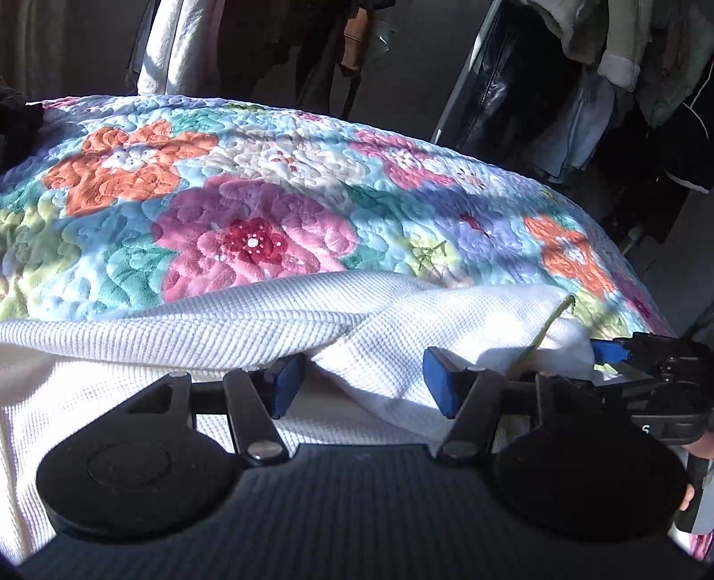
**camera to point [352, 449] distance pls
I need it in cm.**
5.9 centimeters

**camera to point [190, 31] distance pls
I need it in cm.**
44.9 centimeters

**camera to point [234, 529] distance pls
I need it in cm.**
3.7 centimeters

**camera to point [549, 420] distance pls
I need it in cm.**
6.3 centimeters

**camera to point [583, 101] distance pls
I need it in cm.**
76.7 centimeters

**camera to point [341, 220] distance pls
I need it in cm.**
27.4 centimeters

